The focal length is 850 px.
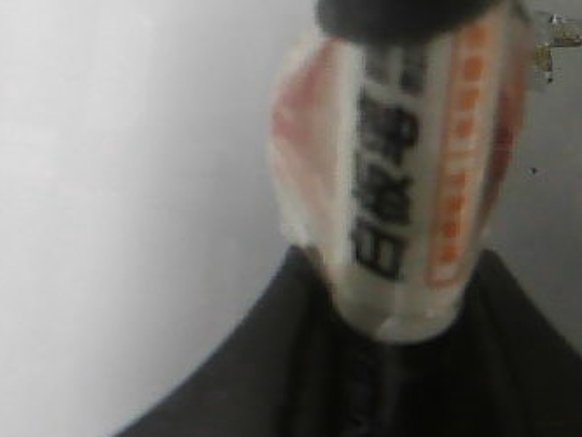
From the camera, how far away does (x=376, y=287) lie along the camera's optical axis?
100 mm

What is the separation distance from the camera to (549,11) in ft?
3.252

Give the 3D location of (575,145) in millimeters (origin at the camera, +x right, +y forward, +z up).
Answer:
(337, 986, 84)

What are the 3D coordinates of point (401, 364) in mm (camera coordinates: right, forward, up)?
(13, 106, -18)

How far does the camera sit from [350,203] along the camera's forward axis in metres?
0.096

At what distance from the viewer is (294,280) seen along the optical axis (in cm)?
11.4

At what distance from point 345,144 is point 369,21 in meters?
0.016

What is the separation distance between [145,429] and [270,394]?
0.039 ft

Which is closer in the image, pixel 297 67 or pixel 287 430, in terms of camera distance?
pixel 287 430

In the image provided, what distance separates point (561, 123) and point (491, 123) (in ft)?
3.133

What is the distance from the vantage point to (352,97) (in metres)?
0.088

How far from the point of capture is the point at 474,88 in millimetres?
84

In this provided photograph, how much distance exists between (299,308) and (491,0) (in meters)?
0.045

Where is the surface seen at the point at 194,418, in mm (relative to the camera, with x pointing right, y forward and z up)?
(-8, 81, -18)

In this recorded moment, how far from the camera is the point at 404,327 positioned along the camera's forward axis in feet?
0.335

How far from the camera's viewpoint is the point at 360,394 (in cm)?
11.1

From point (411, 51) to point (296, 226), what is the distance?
3.8 centimetres

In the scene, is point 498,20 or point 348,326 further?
point 348,326

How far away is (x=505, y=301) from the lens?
103 millimetres

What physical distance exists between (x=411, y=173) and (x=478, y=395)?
27mm
